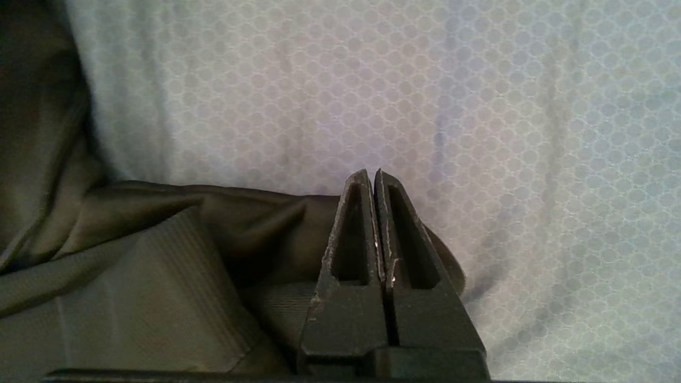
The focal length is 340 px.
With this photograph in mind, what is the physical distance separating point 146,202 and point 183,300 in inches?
2.16

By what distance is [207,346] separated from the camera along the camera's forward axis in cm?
12.2

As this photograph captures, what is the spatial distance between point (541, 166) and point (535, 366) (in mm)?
105

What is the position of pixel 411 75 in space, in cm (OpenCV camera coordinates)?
(3.2, -5.5, 16.0)

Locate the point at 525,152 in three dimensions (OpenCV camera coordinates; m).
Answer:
(0.088, -0.019, 0.163)

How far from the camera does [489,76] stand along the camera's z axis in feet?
0.521

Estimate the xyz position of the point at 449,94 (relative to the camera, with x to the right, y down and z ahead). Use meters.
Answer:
(0.050, -0.046, 0.161)

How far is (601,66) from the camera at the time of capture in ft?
0.512

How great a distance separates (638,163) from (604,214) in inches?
1.11

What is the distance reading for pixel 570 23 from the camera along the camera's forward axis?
15.4cm

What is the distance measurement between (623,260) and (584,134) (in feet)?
0.218

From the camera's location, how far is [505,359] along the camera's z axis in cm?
17.8

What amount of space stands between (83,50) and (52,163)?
2.29 inches

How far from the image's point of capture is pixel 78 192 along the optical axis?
14.6cm

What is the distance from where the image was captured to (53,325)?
6.02 inches

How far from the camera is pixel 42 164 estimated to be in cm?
14.5

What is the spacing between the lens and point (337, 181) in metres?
0.168

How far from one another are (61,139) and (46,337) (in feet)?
0.294
